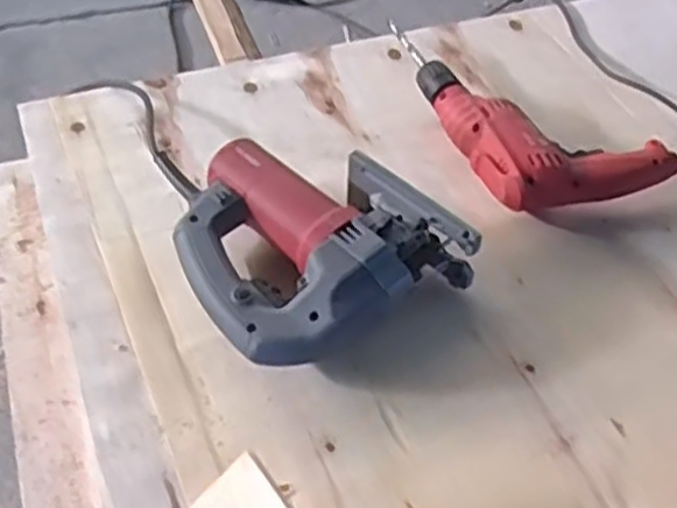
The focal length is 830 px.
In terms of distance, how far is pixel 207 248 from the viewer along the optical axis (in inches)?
28.92

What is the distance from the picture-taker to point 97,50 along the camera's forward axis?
1.419 m

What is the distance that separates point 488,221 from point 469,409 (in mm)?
213

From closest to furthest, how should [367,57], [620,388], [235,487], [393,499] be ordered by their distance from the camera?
[235,487]
[393,499]
[620,388]
[367,57]

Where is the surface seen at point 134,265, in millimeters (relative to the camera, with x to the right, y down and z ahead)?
(-190, 10, 783)

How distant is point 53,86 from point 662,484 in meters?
1.108

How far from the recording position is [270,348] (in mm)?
673

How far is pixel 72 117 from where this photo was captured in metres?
0.913

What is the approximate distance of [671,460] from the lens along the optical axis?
26.14 inches

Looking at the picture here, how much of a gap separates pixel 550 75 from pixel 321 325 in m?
0.480

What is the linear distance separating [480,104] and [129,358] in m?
0.429

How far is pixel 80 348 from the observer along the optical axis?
0.719m

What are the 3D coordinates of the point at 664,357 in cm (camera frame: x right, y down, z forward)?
(29.2, 9.2, 73.3)

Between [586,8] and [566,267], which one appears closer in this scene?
[566,267]

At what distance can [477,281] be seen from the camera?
772 millimetres

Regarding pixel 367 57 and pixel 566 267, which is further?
pixel 367 57

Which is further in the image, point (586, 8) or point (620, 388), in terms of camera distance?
point (586, 8)

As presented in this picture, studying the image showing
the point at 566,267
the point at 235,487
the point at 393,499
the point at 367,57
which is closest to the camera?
the point at 235,487

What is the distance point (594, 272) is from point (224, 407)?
373 mm

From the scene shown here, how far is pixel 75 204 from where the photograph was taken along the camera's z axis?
2.732 feet

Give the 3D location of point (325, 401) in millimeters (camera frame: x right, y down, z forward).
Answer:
(-11, 122, 690)

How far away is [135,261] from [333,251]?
203 mm

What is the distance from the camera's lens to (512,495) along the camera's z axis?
0.642 m
